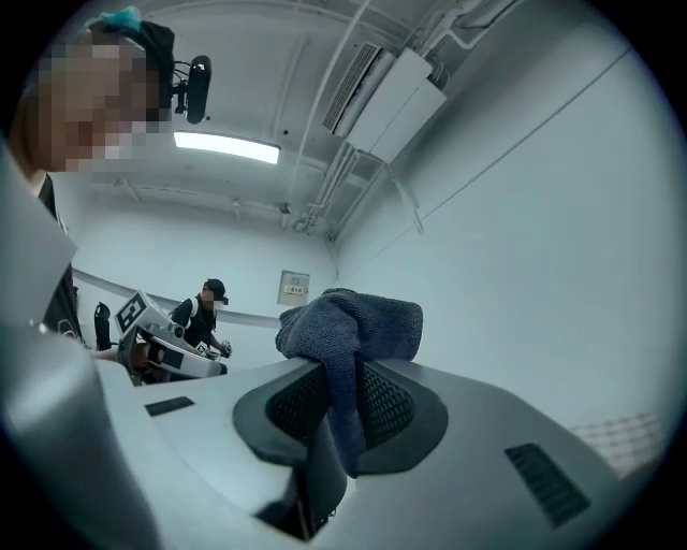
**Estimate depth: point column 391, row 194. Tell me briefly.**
Approximately 1.72 m.

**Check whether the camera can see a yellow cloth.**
nope

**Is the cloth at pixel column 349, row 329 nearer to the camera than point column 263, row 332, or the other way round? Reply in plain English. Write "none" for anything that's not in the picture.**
The cloth at pixel column 349, row 329, by the look of it.

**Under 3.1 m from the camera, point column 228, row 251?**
yep

